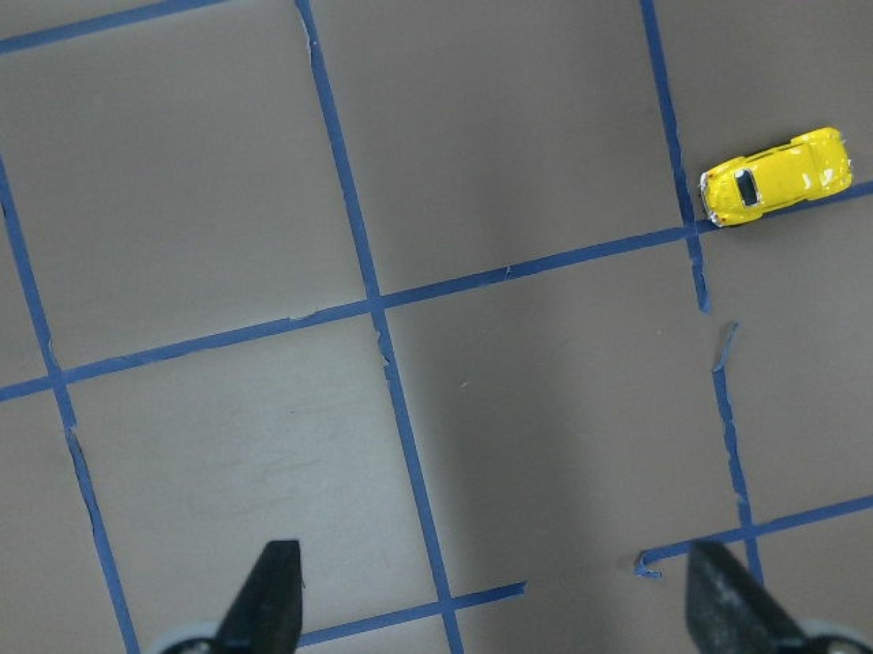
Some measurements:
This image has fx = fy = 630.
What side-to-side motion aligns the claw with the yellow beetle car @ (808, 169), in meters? 0.240 right
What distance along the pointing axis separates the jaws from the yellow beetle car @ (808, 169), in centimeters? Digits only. 29.7
